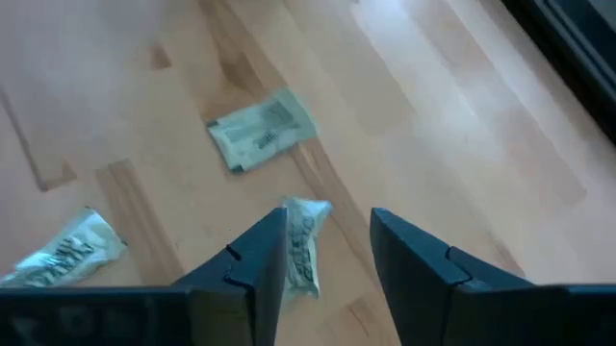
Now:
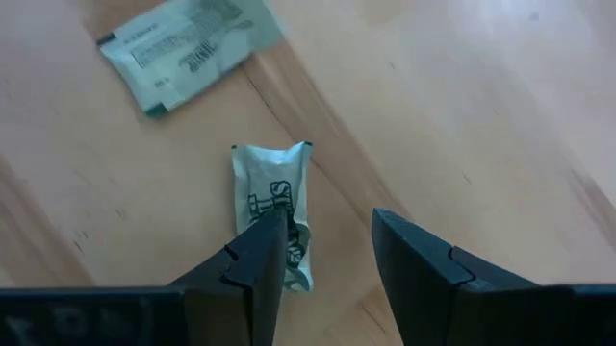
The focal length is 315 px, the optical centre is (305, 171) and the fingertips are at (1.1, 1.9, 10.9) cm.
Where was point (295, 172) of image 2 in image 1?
[318, 215]
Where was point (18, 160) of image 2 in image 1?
[152, 190]
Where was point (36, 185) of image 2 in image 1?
[159, 207]
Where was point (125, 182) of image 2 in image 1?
[212, 211]
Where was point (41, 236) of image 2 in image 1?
[158, 241]
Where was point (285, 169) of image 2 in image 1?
[312, 215]
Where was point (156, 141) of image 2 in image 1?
[235, 189]
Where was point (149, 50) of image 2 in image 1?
[236, 133]
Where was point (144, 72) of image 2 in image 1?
[233, 146]
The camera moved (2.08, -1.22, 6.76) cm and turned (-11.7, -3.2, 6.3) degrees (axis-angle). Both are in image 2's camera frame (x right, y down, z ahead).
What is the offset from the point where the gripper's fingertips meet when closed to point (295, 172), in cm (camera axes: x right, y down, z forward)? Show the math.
Match in image 1: (318, 215)
Lens distortion: small
Without the rotation = (318, 215) rotated by (11.7, 3.2, -6.3) degrees = (337, 148)
Disparity in x = 337 − 295 = 42 px
Pixels from centre = 337 − 305 = 32 px
Depth = (focal length × move right − pixels from centre × move ahead) / disparity = (315 × 2.08 − 32 × 6.76) / 42 = (655.2 − 216.32) / 42 = 438.88 / 42 = 10.4 cm
Right of the camera = (x − centre x) × depth / focal length = (295 − 305) × 10.4 / 315 = -0.3 cm
Down from the camera = (y − centre y) × depth / focal length = (172 − 171) × 10.4 / 315 = 0.0 cm
From the fingertips = (right, down, depth) − fingertips = (-0.3, 0.0, 10.4) − (1.1, 1.9, 10.9) = (-1.4, -1.9, -0.5) cm
Is that point where the fingertips would close? no
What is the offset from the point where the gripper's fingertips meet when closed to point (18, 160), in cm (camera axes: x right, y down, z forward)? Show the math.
Match in image 1: (152, 190)
Lens distortion: small
Without the rotation = (152, 190) rotated by (11.7, 3.2, -6.3) degrees = (172, 141)
Disparity in x = 172 − 18 = 154 px
Pixels from centre = 172 − 305 = -133 px
Depth = (focal length × move right − pixels from centre × move ahead) / disparity = (315 × 2.08 − (-133) × 6.76) / 154 = (655.2 − (-899.08)) / 154 = 1554.28 / 154 = 10.1 cm
Right of the camera = (x − centre x) × depth / focal length = (18 − 305) × 10.1 / 315 = -9.2 cm
Down from the camera = (y − centre y) × depth / focal length = (160 − 171) × 10.1 / 315 = -0.4 cm
From the fingertips = (right, down, depth) − fingertips = (-9.2, -0.4, 10.1) − (1.1, 1.9, 10.9) = (-10.3, -2.3, -0.8) cm
Is that point where the fingertips would close? no
